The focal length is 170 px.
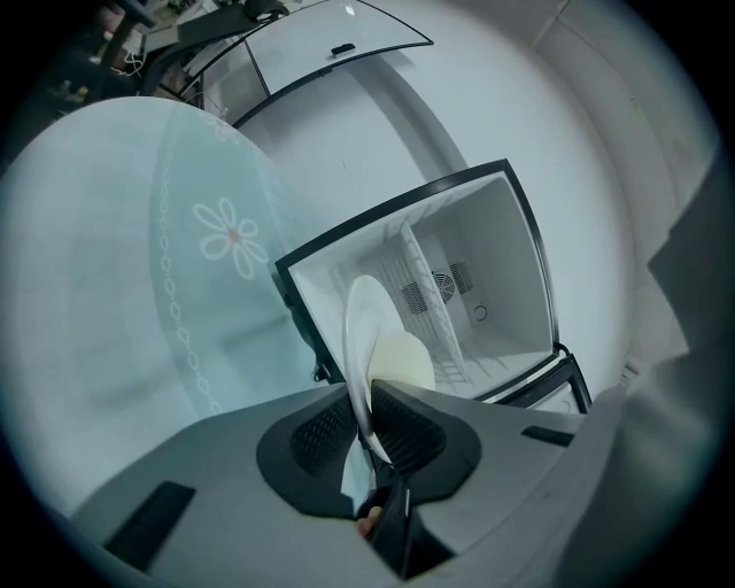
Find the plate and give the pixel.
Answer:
(361, 343)

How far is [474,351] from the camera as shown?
1.256 feet

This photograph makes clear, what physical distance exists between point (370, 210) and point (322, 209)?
2.167ft

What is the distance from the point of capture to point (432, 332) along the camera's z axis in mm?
471

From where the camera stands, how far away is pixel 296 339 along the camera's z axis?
0.286 meters

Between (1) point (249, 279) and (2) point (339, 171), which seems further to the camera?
(2) point (339, 171)

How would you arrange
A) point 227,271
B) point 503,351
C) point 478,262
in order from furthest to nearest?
point 478,262, point 503,351, point 227,271

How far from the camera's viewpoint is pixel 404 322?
47.7 centimetres

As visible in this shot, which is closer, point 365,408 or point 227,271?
point 365,408

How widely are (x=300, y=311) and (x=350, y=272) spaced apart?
0.700 ft

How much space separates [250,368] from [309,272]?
6.92 inches

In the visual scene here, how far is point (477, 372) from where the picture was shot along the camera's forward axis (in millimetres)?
319

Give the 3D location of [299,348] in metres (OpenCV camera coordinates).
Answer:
(-0.116, 0.094, 0.279)

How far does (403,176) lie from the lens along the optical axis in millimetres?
736

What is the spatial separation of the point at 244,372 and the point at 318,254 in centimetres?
19.4

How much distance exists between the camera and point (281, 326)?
266mm

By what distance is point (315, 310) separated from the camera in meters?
0.288

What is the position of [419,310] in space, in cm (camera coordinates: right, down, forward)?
(14.5, 4.6, 46.7)
